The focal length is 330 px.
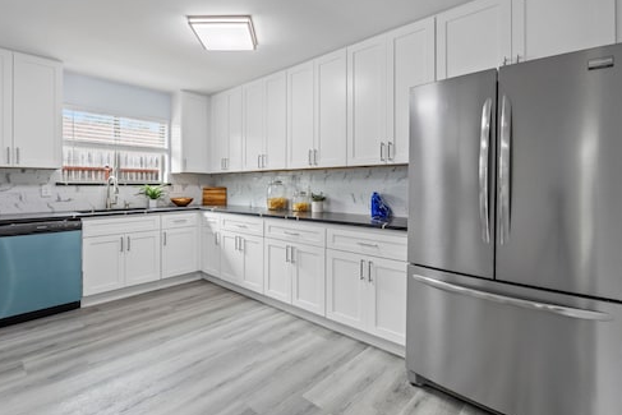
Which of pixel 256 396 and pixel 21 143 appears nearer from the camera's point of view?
pixel 256 396

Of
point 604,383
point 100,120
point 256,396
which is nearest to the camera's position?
point 604,383

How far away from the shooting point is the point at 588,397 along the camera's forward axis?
160 cm

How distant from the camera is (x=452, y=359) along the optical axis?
6.49ft

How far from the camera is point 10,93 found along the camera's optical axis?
2953mm

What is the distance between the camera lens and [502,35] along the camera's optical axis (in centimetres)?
215

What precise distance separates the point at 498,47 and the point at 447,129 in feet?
2.56

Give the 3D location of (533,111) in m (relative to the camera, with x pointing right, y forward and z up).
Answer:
(1.09, 1.65, 0.48)

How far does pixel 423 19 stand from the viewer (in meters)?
2.49

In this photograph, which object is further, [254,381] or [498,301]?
[254,381]

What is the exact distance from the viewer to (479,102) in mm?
1809

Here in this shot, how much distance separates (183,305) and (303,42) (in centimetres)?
288

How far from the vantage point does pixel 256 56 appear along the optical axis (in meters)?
3.20

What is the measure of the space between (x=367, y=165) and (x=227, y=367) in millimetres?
1944

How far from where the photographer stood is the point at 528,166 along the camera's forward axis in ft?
5.50

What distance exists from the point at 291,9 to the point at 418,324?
2350 millimetres

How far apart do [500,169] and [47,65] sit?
4.18 m

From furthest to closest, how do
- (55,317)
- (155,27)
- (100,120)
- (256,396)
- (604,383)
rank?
(100,120)
(55,317)
(155,27)
(256,396)
(604,383)

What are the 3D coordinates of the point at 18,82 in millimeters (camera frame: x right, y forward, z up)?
(-2905, 2989, 1243)

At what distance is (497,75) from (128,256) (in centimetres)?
376

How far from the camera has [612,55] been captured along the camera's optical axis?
146 cm

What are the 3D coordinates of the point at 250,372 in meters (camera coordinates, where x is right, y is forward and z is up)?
(-0.41, 2.26, -1.09)

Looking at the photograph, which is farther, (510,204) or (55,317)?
(55,317)
